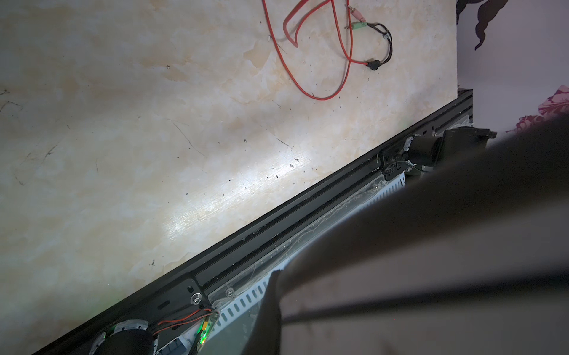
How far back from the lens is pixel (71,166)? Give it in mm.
215
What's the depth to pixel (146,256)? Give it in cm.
26.2
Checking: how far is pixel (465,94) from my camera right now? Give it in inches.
23.0
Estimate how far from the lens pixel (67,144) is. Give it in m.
0.211
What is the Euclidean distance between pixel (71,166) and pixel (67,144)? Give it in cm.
2.3
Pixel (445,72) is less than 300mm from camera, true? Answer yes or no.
no
